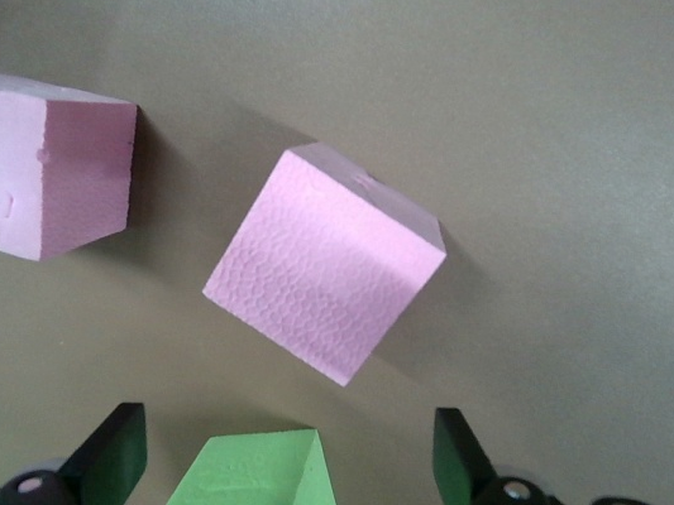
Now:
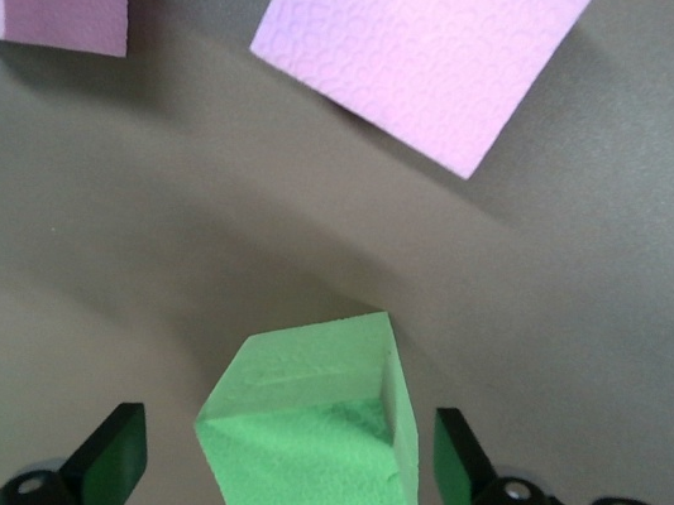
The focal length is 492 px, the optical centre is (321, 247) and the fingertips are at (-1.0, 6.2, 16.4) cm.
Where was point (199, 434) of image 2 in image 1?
out of view
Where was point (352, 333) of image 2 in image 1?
[286, 448]
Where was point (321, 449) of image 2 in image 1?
out of view
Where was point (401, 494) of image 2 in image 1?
out of view
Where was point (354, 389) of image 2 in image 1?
out of view
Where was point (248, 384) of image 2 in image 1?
[201, 489]
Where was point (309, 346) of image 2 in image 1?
[252, 456]
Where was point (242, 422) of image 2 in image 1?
out of view
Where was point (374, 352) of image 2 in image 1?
[296, 472]
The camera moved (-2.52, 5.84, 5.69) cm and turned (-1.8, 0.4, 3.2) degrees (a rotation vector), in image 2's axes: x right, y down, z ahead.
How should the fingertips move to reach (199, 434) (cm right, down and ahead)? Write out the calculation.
In image 1: out of view, so can't triangulate
Depth by eye ≈ 15.2 cm
Right of the camera = (x − centre x) × depth / focal length = (199 − 321) × 15.2 / 492 = -3.8 cm
Down from the camera = (y − centre y) × depth / focal length = (434 − 247) × 15.2 / 492 = 5.8 cm
From the fingertips = (right, down, depth) − fingertips = (-3.8, 5.8, 15.2) − (-1.0, 6.2, 16.4) = (-2.8, -0.4, -1.2) cm
Between the fingers? maybe
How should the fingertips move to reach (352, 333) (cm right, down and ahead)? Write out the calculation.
In image 1: (286, 448)
Lens distortion: small
With the camera's turn undone = (286, 448) rotated by (1.8, -0.4, -3.2) degrees = (294, 432)
Shift in y = 432 − 333 = 99 px
Pixels from centre = 432 − 247 = 185 px
Depth = (focal length × move down − pixels from centre × move ahead) / shift = (492 × 5.84 − 185 × 5.69) / 99 = (2873.28 − 1052.65) / 99 = 1820.63 / 99 = 18.4 cm
Right of the camera = (x − centre x) × depth / focal length = (352 − 321) × 18.4 / 492 = 1.2 cm
Down from the camera = (y − centre y) × depth / focal length = (333 − 247) × 18.4 / 492 = 3.2 cm
From the fingertips = (right, down, depth) − fingertips = (1.2, 3.2, 18.4) − (-1.0, 6.2, 16.4) = (2.2, -3.0, 2.0) cm
Between the fingers? no
